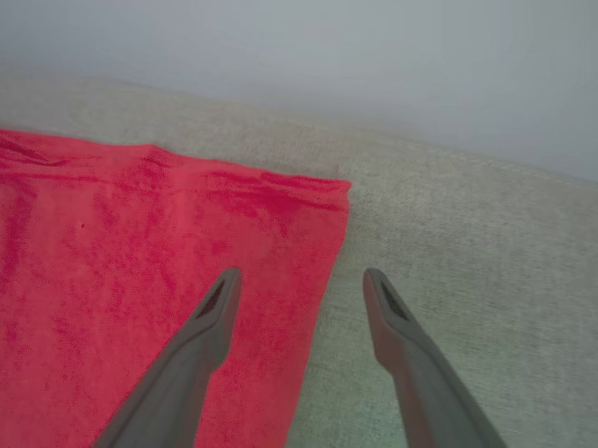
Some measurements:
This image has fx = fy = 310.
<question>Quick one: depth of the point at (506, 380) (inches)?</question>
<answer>5.7 inches.</answer>
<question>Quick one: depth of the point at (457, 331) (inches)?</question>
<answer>5.9 inches.</answer>
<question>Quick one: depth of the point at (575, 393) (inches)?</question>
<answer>5.6 inches.</answer>
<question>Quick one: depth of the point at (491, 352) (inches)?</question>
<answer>5.8 inches.</answer>
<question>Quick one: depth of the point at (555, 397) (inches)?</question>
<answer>5.6 inches.</answer>
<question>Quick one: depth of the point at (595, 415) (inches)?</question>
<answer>5.6 inches.</answer>
